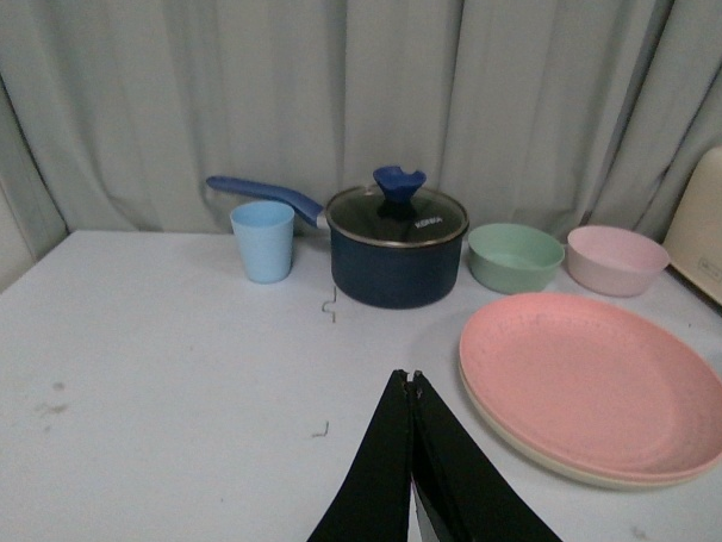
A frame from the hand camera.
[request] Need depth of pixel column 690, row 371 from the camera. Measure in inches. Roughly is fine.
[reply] It's 17 in away.
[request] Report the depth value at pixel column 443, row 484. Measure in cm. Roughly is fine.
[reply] About 7 cm from the camera.
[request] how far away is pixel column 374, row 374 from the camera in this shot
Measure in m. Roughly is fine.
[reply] I'd say 0.46 m.
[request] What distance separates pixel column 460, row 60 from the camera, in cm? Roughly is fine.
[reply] Depth: 53 cm.
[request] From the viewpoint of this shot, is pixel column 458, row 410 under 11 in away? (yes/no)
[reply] No.
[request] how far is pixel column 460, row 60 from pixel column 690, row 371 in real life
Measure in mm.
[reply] I'd say 391 mm.
